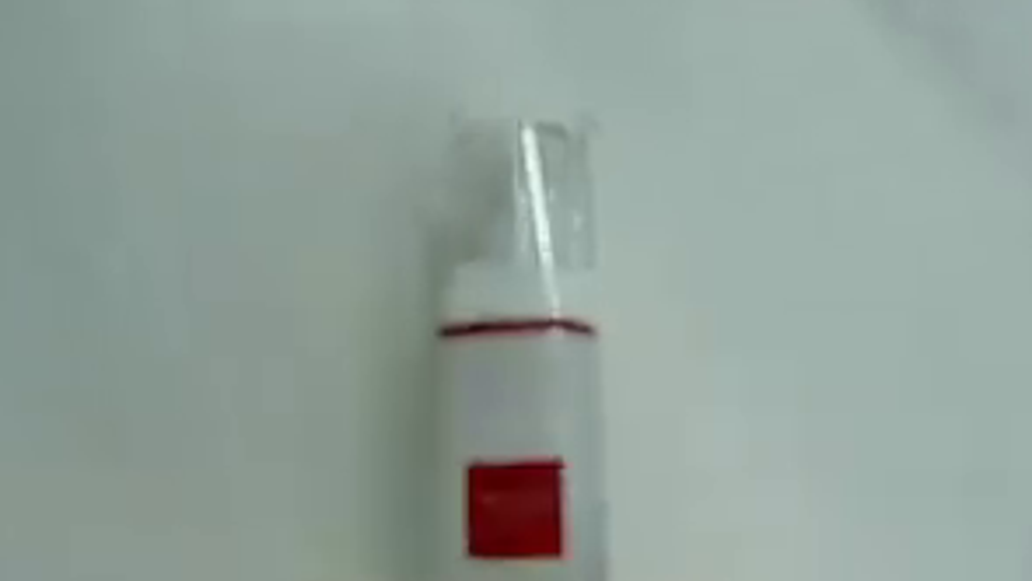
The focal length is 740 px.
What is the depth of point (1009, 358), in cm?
15.8
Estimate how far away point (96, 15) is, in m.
0.17
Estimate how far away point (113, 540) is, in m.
0.13
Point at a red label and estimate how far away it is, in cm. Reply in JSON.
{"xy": [512, 502], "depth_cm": 10.7}
